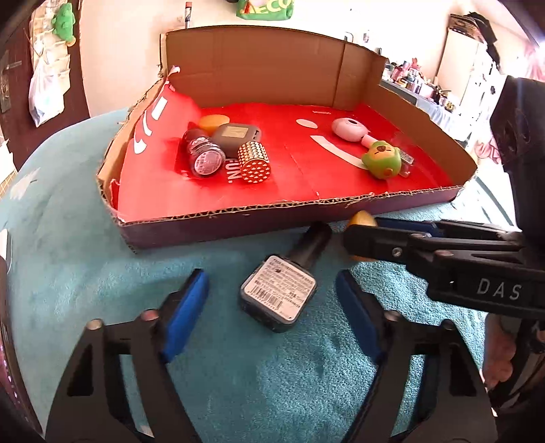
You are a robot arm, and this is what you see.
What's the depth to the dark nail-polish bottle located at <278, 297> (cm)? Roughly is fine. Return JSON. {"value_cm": 10}
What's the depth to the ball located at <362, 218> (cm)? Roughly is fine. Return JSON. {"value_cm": 13}
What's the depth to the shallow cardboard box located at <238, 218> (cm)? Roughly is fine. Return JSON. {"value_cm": 11}
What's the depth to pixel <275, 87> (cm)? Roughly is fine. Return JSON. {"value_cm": 29}
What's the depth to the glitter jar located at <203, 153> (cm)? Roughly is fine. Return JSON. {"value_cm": 16}
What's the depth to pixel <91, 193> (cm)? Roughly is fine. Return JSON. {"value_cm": 15}
